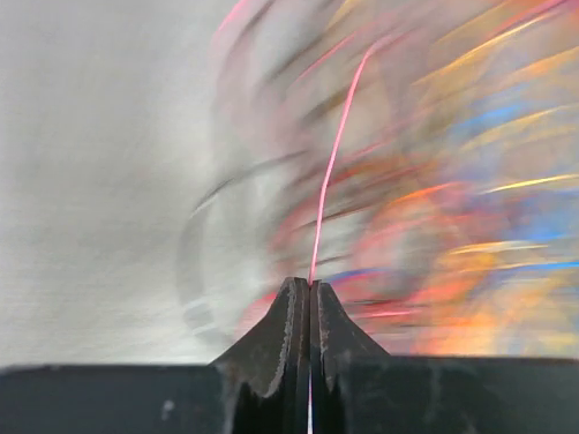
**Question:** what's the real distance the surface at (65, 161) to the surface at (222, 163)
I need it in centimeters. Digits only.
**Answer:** 6.6

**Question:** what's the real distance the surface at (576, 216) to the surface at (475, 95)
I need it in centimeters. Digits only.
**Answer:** 11.4

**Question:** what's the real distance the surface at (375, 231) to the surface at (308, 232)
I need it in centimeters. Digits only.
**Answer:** 3.8

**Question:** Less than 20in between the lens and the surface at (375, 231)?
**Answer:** yes

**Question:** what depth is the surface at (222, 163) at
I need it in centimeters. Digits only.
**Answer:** 21.6

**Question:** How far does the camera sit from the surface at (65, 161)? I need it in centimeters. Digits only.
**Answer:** 19.7

